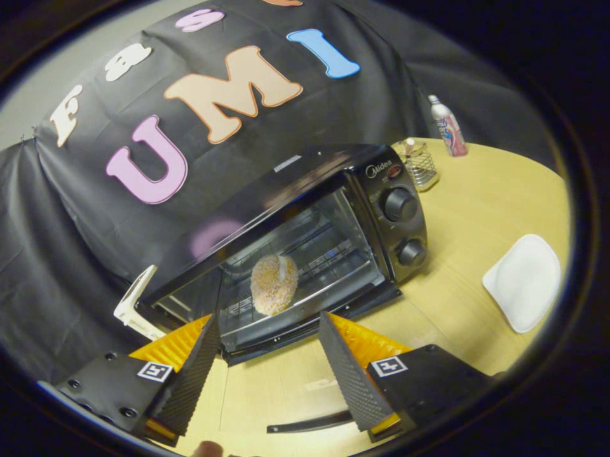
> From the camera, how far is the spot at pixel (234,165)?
60 cm.
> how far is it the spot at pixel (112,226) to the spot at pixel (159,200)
27 cm.
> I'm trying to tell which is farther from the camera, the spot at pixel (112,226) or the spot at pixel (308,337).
The spot at pixel (112,226).
